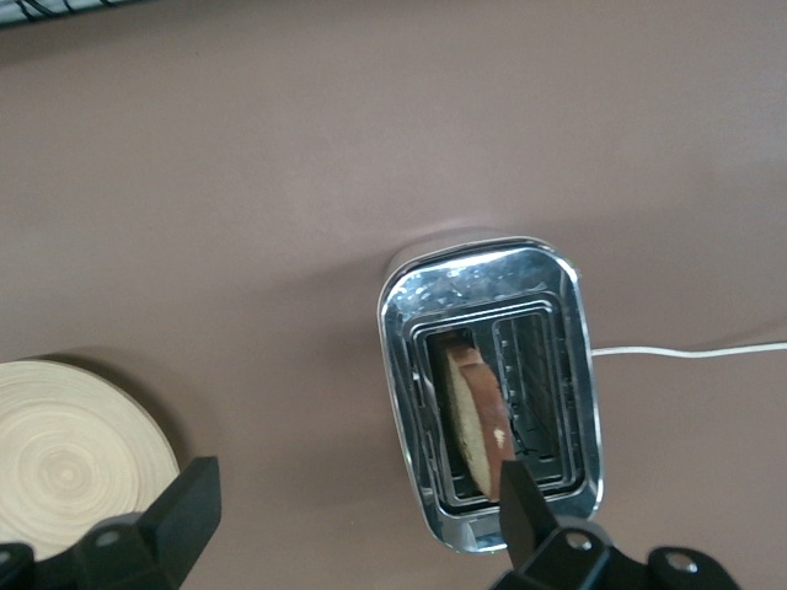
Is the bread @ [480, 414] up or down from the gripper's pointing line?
Down.
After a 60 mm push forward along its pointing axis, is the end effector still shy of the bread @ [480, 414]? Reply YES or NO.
YES.
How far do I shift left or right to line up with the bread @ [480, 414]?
67 mm right.
